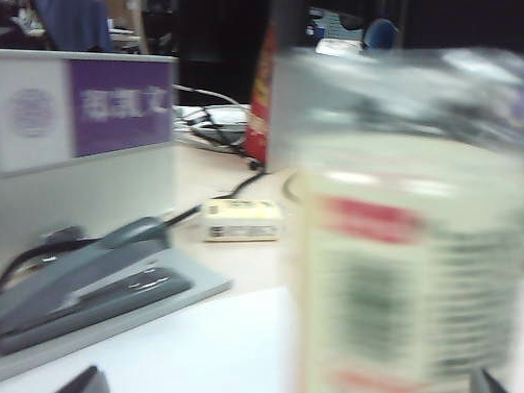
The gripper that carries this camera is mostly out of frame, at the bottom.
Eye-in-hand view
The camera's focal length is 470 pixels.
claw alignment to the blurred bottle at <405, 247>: right: 2.5 centimeters; up: 1.9 centimeters
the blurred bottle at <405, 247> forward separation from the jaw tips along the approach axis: 1.7 centimeters
